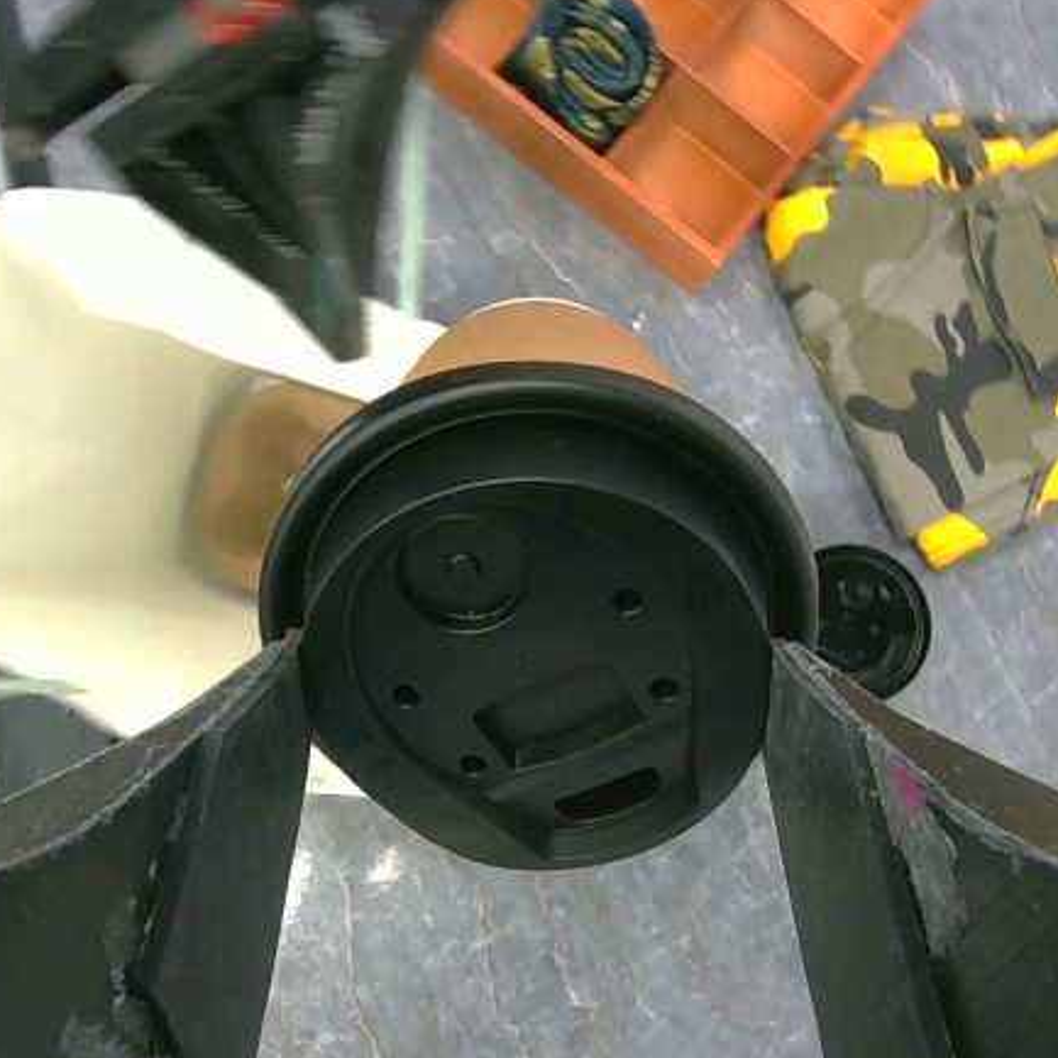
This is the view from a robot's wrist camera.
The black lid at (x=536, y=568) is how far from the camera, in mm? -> about 135 millimeters
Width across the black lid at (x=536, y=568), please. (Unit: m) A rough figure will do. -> about 0.08 meters
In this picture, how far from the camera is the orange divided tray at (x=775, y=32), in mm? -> about 610 millimeters
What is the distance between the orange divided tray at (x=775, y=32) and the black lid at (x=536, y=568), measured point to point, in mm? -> about 595 millimeters
